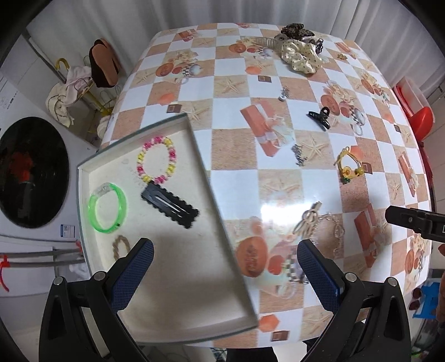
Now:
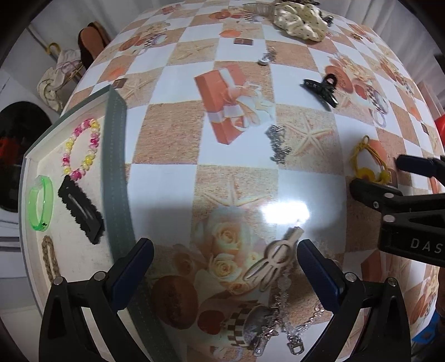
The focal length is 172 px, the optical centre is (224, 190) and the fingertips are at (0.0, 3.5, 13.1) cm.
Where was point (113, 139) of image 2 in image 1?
[199, 153]
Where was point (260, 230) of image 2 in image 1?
[297, 203]
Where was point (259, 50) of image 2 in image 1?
[277, 87]
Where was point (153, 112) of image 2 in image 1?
[217, 135]
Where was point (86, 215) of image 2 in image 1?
[177, 209]
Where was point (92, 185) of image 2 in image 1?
[177, 187]
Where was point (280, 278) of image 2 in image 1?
[313, 229]
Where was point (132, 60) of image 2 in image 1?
[178, 88]
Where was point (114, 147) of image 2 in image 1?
[201, 159]
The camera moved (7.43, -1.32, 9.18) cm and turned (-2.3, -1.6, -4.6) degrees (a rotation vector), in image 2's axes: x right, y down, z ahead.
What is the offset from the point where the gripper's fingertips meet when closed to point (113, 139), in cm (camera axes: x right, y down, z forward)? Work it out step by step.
Same point in image 1: (199, 153)
Lens distortion: too large to triangulate
Depth by eye ≈ 12.3 cm
Right of the camera ≈ -9.7 cm
Down from the camera ≈ -4.5 cm
Offset = (right, down, depth) - fingertips = (-9.7, -4.5, 12.3) - (0.0, 3.5, 13.1) = (-9.7, -8.0, -0.8) cm
Is that point where the fingertips would close? no
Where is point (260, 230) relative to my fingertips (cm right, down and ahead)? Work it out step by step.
Same point in image 1: (297, 203)
Lens distortion: too large to triangulate
Depth by eye ≈ 12.1 cm
Right of the camera ≈ 2.6 cm
Down from the camera ≈ 3.0 cm
Offset = (right, down, depth) - fingertips = (2.6, 3.0, 12.1) - (0.0, 3.5, 13.1) = (2.6, -0.5, -1.0) cm
Is that point where the fingertips would close? maybe
